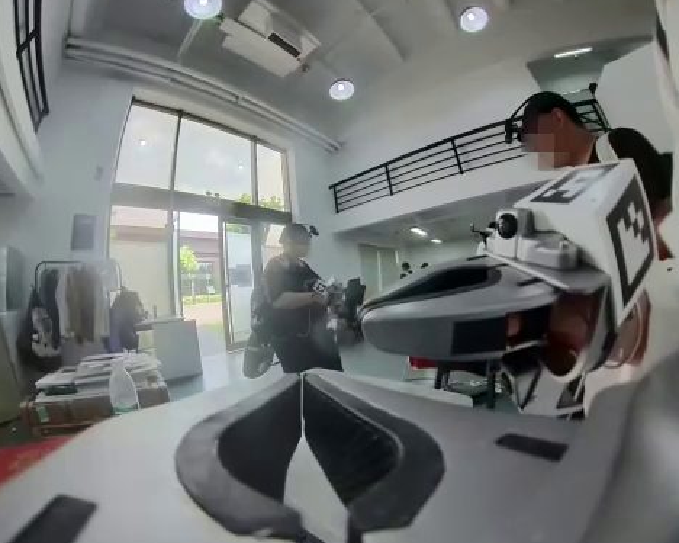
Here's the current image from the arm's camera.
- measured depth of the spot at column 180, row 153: 308 centimeters.
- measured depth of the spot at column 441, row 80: 410 centimeters.
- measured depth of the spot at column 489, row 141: 377 centimeters.
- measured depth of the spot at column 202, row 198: 333 centimeters.
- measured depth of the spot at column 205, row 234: 339 centimeters.
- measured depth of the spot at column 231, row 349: 347 centimeters.
